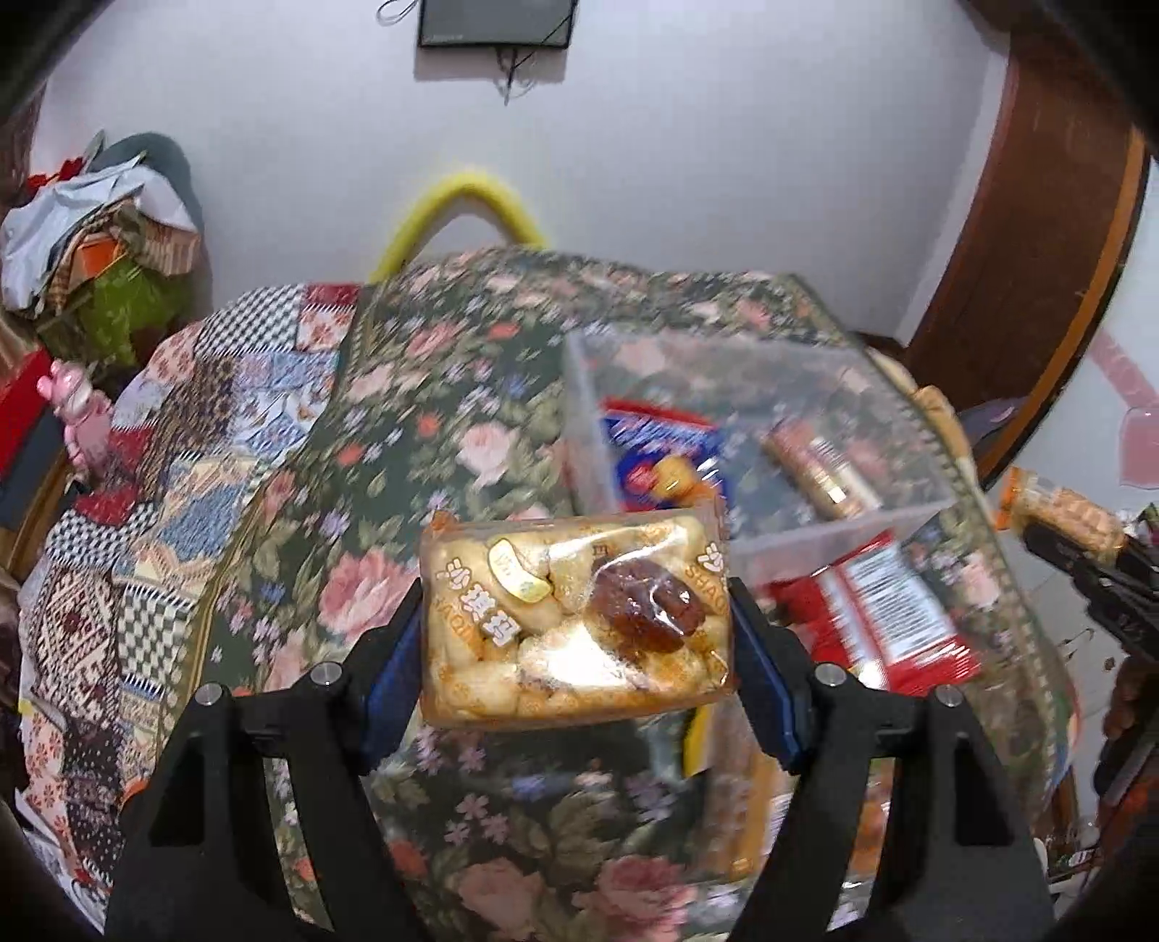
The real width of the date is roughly 1.9 centimetres.
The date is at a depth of 9.4 centimetres.
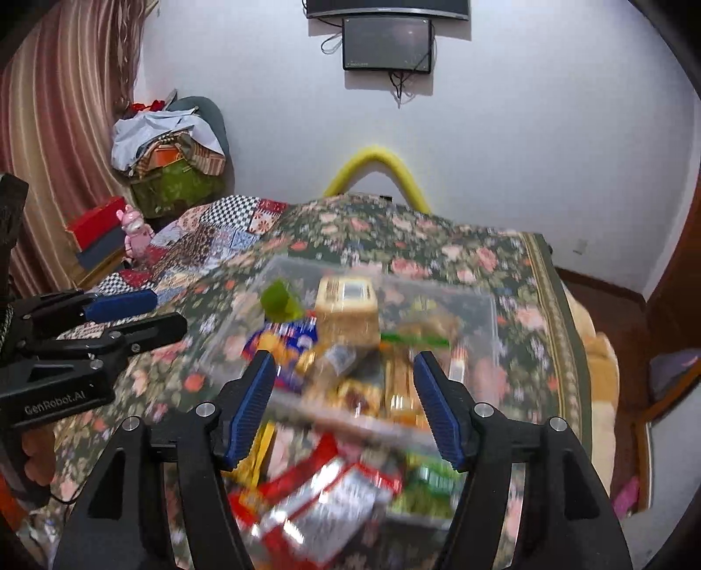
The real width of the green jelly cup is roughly 3.9 centimetres.
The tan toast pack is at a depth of 22.8 centimetres.
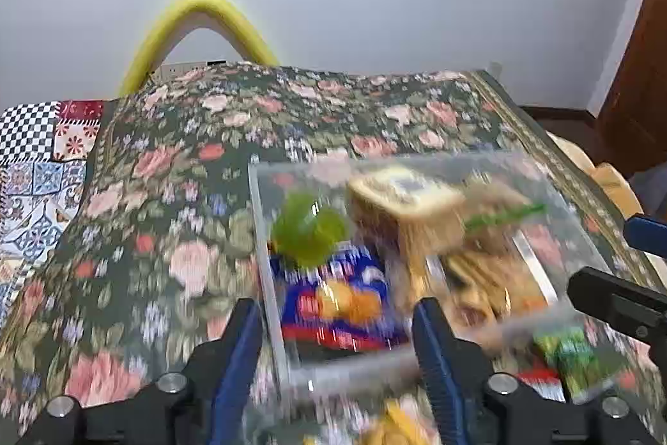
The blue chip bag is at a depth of 23.4 centimetres.
